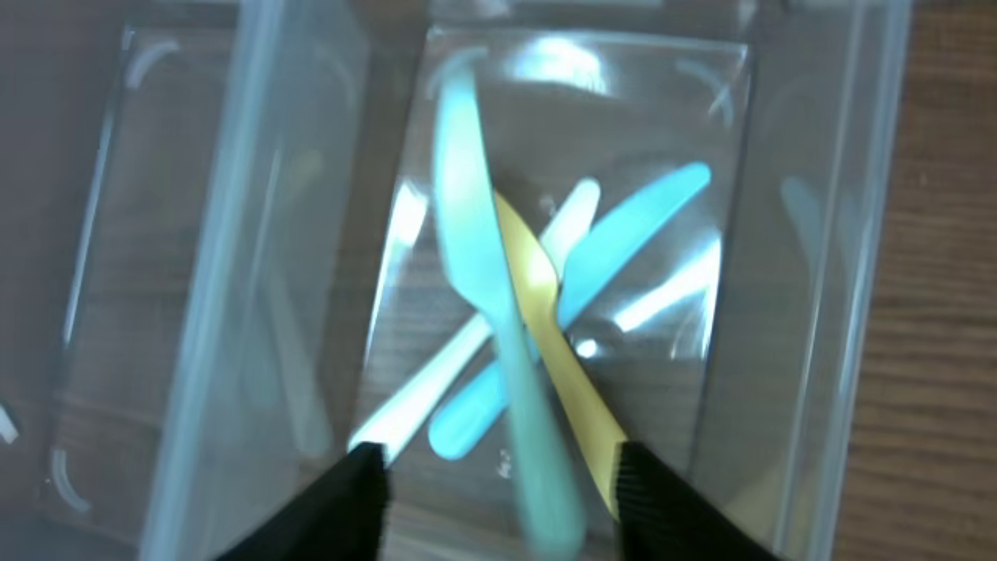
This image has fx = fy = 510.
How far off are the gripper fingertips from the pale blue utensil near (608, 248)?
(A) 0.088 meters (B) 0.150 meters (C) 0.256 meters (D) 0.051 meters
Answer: (B)
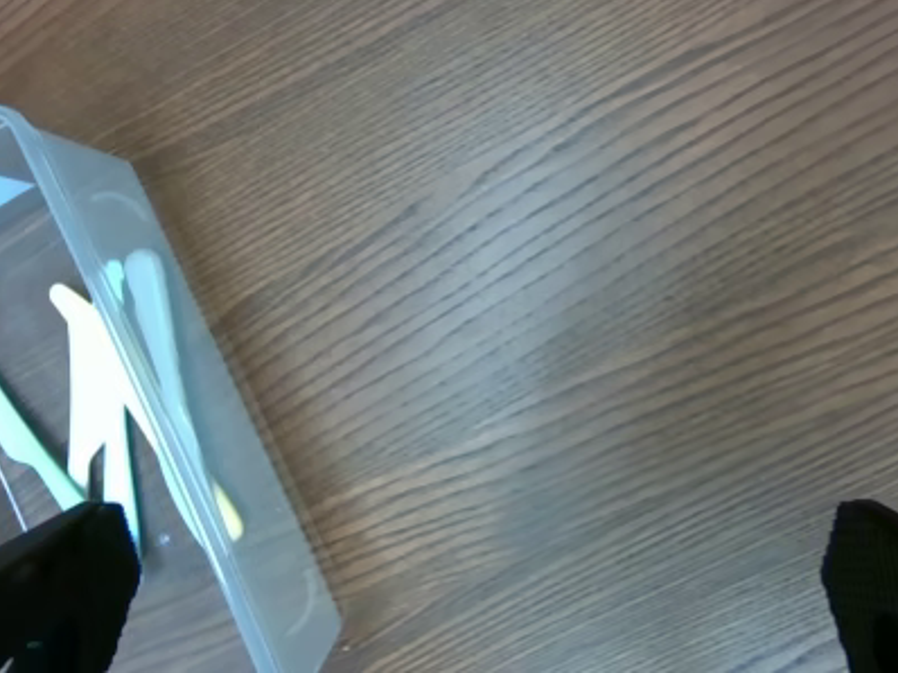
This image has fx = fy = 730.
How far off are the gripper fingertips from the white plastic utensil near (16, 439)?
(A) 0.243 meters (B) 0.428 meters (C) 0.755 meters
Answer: (B)
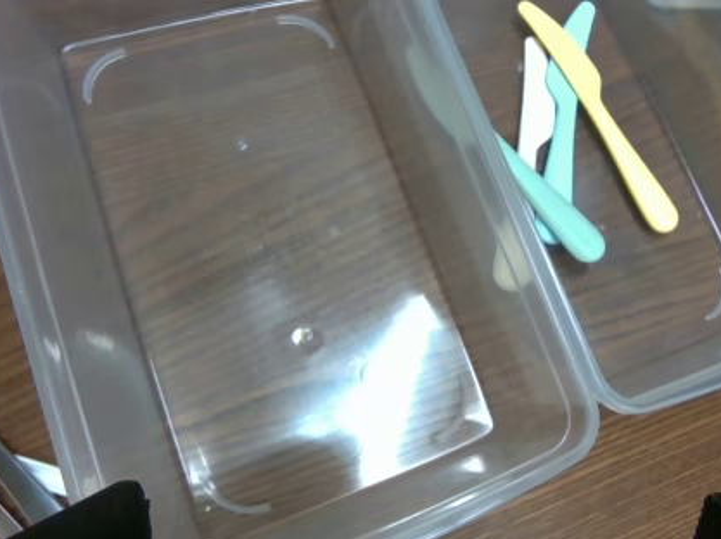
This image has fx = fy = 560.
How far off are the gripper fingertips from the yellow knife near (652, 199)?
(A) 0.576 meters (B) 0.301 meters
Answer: (B)
